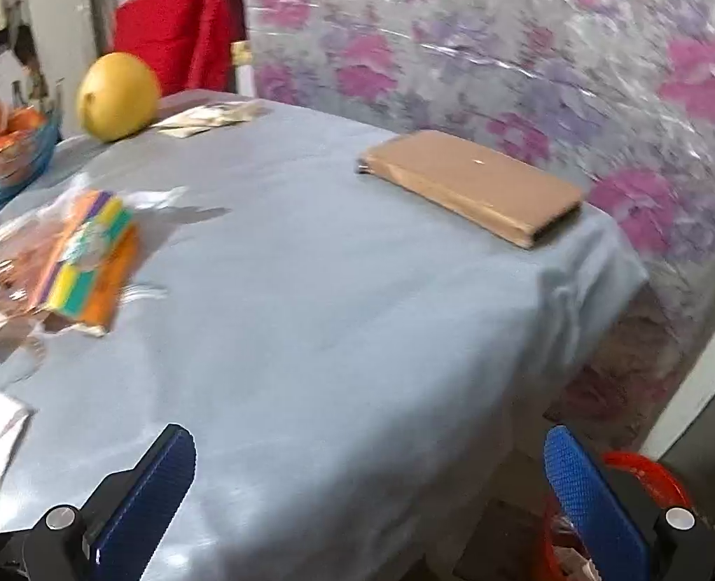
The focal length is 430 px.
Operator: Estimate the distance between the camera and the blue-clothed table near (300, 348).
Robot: Looks like 21.3 cm.
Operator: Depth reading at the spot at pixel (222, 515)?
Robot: Estimated at 14.7 cm.
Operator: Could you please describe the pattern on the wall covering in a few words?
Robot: Pink and purple flowers
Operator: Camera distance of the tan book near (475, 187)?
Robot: Depth: 29.0 cm.
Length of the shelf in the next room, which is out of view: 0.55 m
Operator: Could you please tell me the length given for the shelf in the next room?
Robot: The shelf in the next room is given as 0.55 m long.
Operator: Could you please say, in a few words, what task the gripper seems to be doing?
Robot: Possibly reaching toward items on a table
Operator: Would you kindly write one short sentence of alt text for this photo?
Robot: An open gripper faces a cloth-covered table holding a yellow fruit, a flat brown object and a colorful packet.
